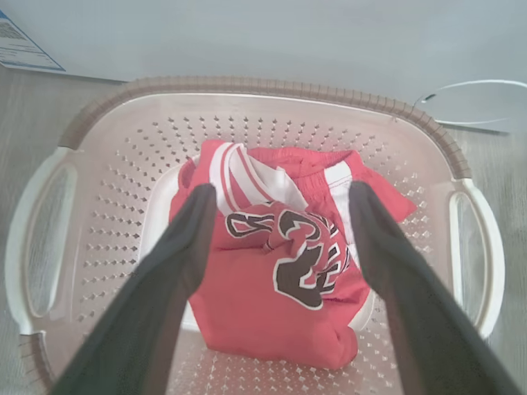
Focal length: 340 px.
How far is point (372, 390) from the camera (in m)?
0.26
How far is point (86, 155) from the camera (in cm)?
24.6
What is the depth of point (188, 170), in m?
0.34
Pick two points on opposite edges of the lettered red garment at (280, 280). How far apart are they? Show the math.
Real span ≈ 18.5 cm
Endpoints: (269, 359), (300, 149)
Apparent span = √((300 − 269)² + (359 − 149)²) = 212 px
